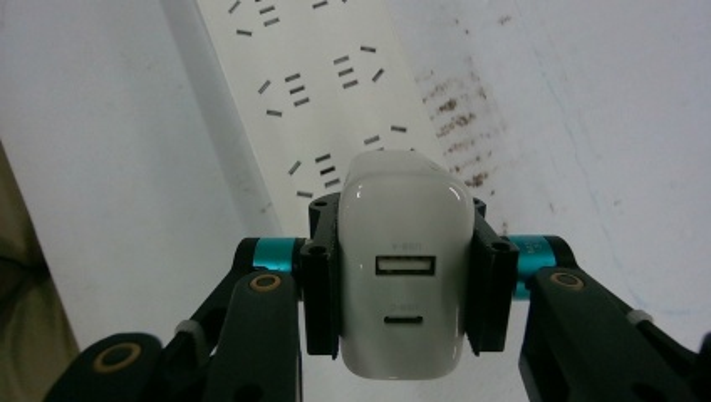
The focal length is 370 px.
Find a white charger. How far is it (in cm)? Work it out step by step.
Pixel: (406, 206)
Edge pixels: (341, 265), (467, 265)
Span in the image = 467 - 341 = 126 px
Physical span ≈ 2.9 cm
Depth = focal length * physical span / span in the image = 370 * 2.9 / 126 = 8.5 cm
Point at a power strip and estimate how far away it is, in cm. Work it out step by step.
Pixel: (324, 92)
Edge pixels: (242, 120), (405, 58)
Span in the image = sqrt((405 - 242)^2 + (120 - 58)^2) = 174 px
Physical span ≈ 8.5 cm
Depth = focal length * physical span / span in the image = 370 * 8.5 / 174 = 18.1 cm
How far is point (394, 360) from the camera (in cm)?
8.8
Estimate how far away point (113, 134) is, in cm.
20.1
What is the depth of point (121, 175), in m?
0.200
